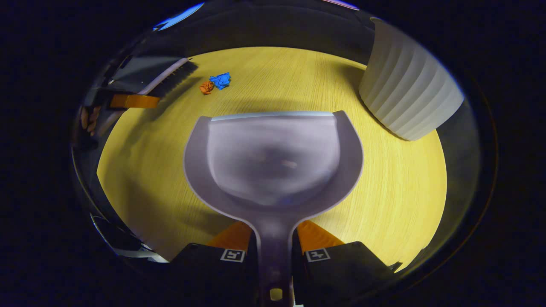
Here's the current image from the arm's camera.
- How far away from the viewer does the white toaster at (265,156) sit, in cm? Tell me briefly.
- I can't answer that: there isn't a white toaster in the photo.
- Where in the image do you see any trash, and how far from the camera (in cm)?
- (215,83), 22cm
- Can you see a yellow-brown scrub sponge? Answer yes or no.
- No
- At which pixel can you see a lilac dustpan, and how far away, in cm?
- (273,157), 16cm
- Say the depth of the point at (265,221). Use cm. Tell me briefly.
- Depth: 11cm.
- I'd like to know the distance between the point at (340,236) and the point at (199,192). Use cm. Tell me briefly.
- They're about 17cm apart.
